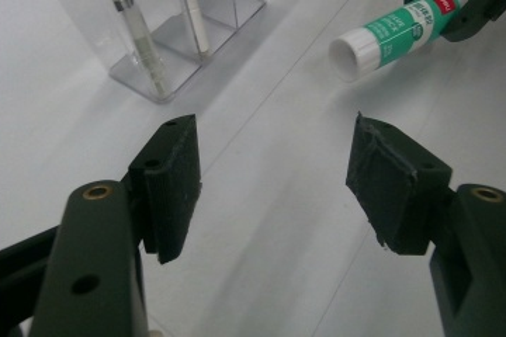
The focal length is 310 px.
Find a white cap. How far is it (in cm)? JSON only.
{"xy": [359, 63], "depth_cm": 16.2}
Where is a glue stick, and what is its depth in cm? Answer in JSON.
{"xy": [371, 45], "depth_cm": 15.9}
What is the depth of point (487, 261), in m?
0.058
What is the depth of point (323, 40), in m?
0.220
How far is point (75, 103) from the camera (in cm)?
21.0
